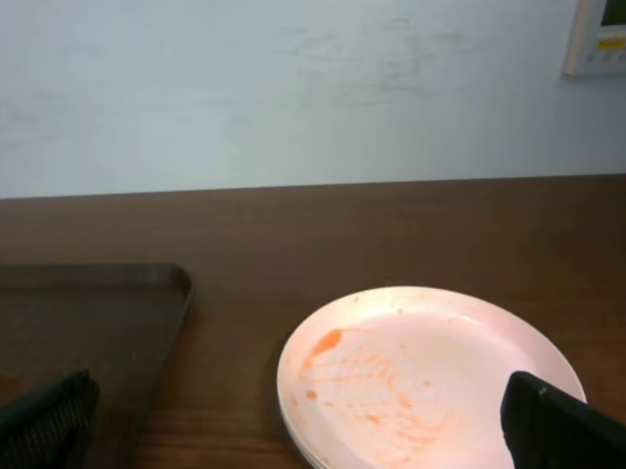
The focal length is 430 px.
Sideways move to line up with the plates at (x=301, y=447), please. [m] Answer in JSON. Use signs: + is left.
Answer:
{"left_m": -0.002}
Find the depth of the plates at (x=301, y=447). [m] Answer in JSON.
Answer:
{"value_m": 0.246}
